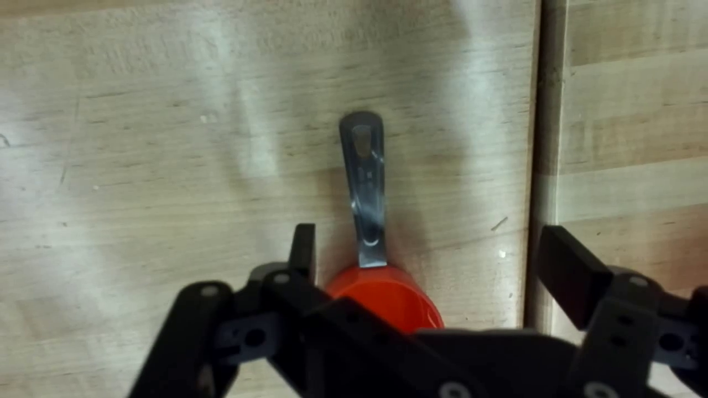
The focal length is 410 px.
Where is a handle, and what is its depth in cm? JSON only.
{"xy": [362, 123], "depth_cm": 18.6}
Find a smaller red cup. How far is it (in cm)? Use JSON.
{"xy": [382, 288], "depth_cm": 19.7}
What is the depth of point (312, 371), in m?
0.097
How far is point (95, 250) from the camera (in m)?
0.205
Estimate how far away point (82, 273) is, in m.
0.209
